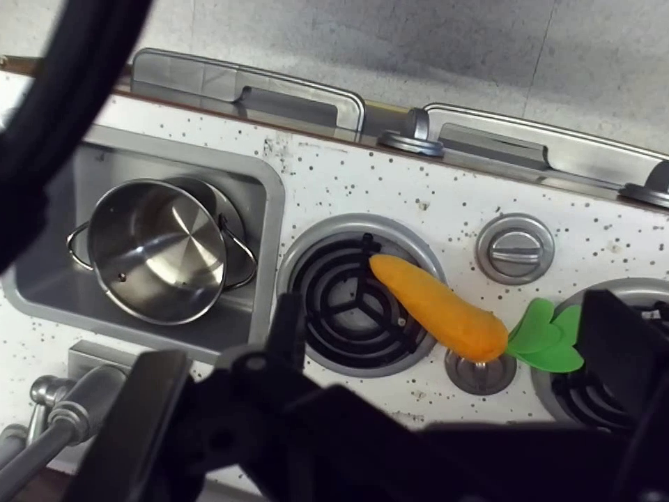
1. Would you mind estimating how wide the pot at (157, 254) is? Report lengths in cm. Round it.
12 cm
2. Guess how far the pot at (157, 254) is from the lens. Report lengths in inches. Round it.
18 in
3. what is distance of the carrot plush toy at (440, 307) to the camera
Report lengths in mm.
350 mm
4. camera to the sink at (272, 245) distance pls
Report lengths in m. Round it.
0.41 m
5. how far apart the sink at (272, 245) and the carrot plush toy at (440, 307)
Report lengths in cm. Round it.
14 cm
